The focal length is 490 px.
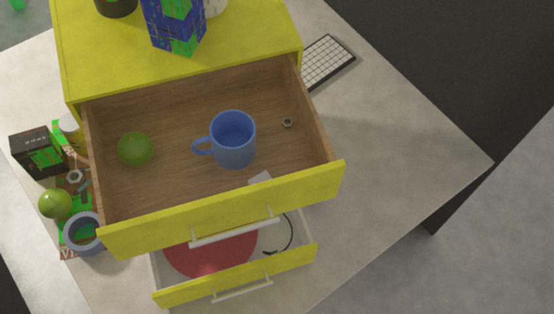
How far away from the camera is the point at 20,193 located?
1.948 m

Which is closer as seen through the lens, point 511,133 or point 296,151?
point 296,151

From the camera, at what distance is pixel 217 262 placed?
120.9 centimetres

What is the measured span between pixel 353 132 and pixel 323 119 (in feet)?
0.312

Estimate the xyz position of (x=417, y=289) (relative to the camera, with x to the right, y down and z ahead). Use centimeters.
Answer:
(51.6, 48.8, 181.7)

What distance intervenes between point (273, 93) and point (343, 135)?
495 millimetres

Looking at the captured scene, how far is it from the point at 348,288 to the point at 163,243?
1.160 metres

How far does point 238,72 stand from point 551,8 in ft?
2.133

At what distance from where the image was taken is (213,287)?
1.125m

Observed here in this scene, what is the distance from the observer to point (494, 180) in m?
2.041

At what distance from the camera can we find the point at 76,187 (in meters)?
1.312

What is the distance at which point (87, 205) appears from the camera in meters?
1.289

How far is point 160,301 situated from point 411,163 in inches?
29.88

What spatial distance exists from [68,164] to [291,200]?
31.02 inches

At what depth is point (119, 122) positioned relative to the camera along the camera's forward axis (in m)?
0.925

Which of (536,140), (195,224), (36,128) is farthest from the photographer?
(536,140)

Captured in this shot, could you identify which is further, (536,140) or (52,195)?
(536,140)

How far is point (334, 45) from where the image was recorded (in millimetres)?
1551

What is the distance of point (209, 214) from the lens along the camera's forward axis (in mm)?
753

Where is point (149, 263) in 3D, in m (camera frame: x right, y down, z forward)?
(-0.288, 0.240, 1.110)

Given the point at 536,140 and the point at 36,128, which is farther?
the point at 536,140

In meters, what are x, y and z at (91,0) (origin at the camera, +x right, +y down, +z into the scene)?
(-0.336, -0.283, 0.890)

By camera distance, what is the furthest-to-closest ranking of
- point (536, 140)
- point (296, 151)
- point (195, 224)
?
point (536, 140) → point (296, 151) → point (195, 224)
